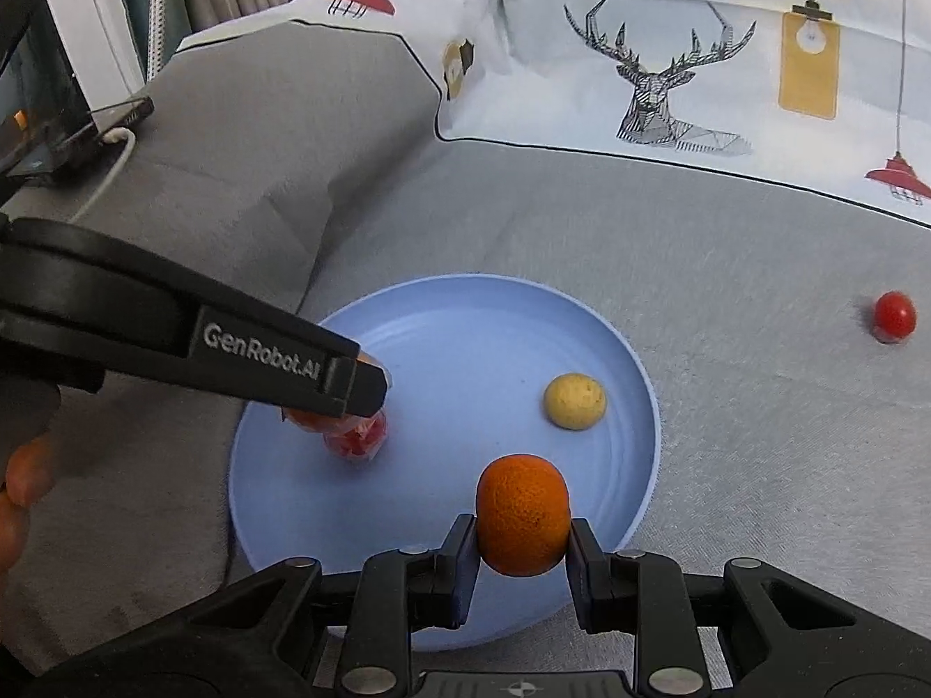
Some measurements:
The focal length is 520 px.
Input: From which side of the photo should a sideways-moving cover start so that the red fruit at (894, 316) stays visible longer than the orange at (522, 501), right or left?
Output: Left.
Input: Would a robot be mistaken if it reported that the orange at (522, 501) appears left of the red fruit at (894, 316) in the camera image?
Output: No.
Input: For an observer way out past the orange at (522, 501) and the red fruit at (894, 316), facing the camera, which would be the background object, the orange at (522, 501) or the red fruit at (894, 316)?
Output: The orange.
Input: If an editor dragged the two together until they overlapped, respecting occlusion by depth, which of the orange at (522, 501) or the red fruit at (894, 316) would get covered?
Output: The red fruit.
